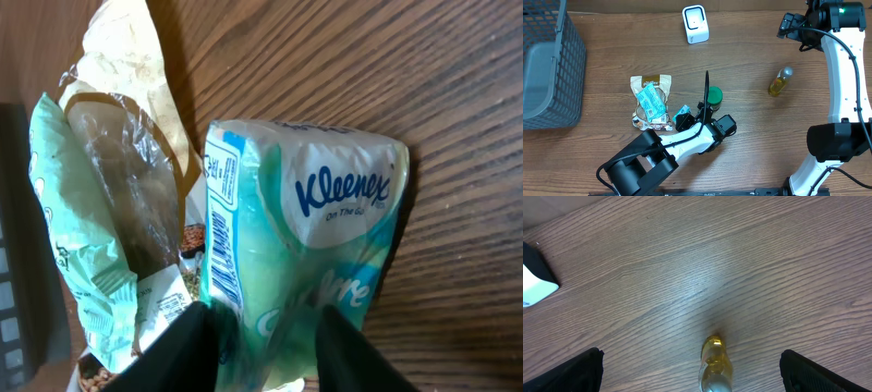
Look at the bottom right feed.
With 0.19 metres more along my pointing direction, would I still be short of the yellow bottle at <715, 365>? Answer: Nope.
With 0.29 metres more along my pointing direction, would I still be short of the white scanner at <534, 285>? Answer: Nope.
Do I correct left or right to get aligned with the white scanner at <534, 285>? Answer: Left.
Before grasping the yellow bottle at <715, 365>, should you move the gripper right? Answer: Yep.
